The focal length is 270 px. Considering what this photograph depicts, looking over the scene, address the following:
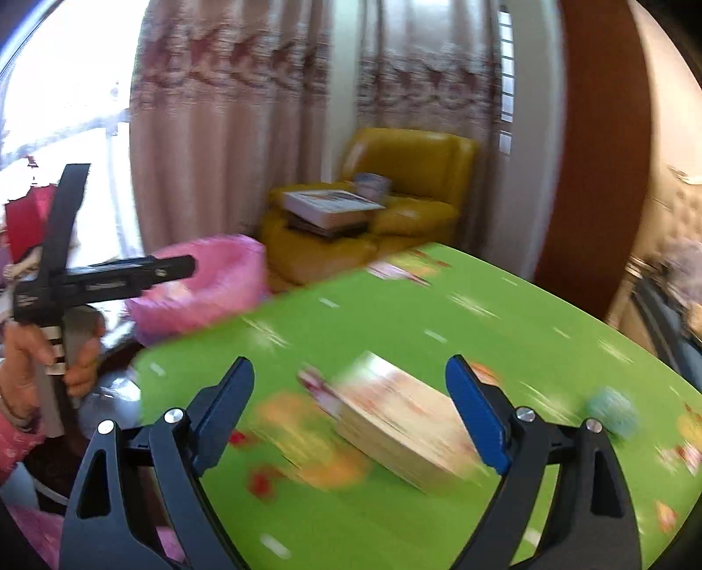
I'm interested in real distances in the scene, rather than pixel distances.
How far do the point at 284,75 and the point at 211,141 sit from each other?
607 millimetres

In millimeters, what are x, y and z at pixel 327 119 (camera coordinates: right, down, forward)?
(-145, -1059, 1459)

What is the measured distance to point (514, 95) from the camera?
37.07 inches

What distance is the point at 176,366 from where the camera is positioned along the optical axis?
25.6 cm

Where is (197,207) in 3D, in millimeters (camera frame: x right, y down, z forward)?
(-734, -391, 1106)

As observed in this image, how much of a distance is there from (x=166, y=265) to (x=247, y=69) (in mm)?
1423

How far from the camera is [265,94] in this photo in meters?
1.129

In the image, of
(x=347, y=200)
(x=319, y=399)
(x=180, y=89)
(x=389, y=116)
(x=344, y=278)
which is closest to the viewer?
(x=319, y=399)

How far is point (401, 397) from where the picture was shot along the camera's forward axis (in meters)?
0.182

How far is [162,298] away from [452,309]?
0.464m

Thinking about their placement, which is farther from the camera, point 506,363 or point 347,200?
point 347,200

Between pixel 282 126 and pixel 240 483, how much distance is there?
1.627 metres

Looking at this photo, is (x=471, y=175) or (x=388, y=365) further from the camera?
(x=471, y=175)

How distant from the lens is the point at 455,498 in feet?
0.489

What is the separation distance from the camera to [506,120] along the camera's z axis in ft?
3.784

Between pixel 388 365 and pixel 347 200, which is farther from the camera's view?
pixel 347 200

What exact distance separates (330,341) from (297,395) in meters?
0.084

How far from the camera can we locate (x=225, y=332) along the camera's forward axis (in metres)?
0.315

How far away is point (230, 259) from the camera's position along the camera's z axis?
0.480m

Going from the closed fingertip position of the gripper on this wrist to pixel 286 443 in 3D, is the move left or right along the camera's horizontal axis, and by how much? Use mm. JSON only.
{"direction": "left", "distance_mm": 55}

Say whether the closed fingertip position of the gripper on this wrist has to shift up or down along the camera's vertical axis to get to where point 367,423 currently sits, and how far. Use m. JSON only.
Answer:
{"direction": "down", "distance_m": 0.056}

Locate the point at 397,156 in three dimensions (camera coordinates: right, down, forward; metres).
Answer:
(0.270, -0.767, 1.427)

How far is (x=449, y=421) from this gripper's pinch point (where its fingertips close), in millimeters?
93

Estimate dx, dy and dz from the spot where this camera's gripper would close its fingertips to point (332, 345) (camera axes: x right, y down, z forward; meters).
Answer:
(-0.022, 0.028, 0.175)

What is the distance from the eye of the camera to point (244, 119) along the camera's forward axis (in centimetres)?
112.4

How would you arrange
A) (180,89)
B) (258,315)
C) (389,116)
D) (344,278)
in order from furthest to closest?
(389,116) > (180,89) > (344,278) > (258,315)

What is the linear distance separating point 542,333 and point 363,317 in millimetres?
262
